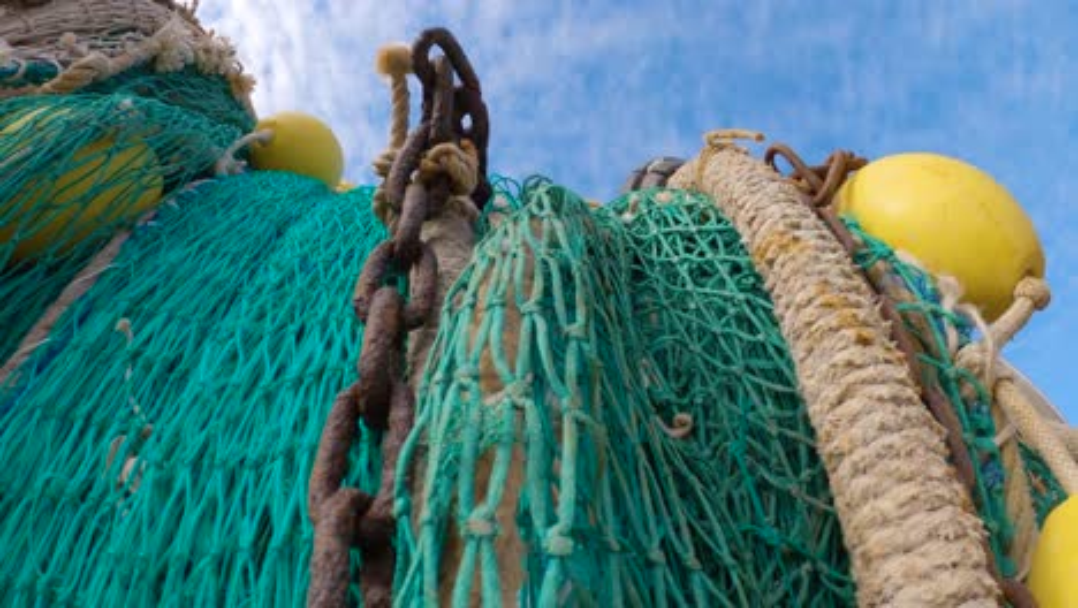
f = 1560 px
### Depth of the point at (14, 153) from the viewer?
Approximately 1.96 metres.

### Depth of the point at (190, 284) from the viewer?
Approximately 2.04 metres.

### Depth of the yellow plastic float at (947, 222) from the viewer?
Approximately 1.92 metres.

### Depth of the point at (383, 381) from the viewer?
Approximately 1.48 metres.

### Depth of the point at (148, 500) from the viewer?
Approximately 1.67 metres.

### From the yellow plastic float at (947, 222), how far is the point at (14, 153)?
They're about 1.17 metres apart.

### What is the direct line distance between the point at (190, 284) and the point at (383, 381)?
Roughly 0.64 metres in a straight line.

